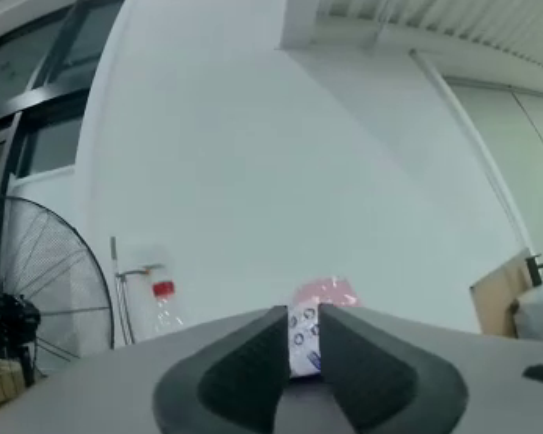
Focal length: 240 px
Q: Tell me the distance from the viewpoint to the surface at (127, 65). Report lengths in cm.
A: The depth is 117.5 centimetres.
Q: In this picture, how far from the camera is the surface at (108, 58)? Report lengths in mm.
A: It's about 1180 millimetres away.
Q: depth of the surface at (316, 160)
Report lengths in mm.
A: Close to 1074 millimetres.
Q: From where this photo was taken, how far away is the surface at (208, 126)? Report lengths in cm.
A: Maybe 108.3 centimetres.
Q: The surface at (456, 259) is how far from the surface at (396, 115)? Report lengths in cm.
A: The distance is about 89.9 centimetres.
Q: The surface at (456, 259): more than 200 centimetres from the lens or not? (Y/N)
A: N.
